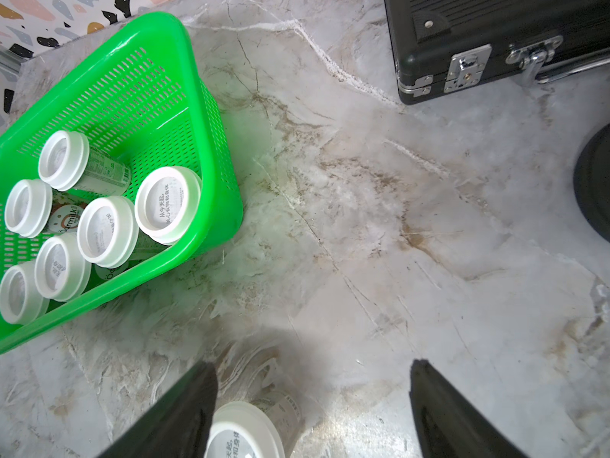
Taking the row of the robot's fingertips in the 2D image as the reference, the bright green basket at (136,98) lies above it.
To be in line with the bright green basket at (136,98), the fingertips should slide 24 centimeters to the left.
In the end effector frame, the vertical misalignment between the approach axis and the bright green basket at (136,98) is 8 centimeters up.
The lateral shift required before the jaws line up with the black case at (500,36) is 13 centimeters to the right.
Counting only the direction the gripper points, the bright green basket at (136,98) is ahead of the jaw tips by 31 centimeters.
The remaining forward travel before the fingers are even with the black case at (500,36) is 16 centimeters.
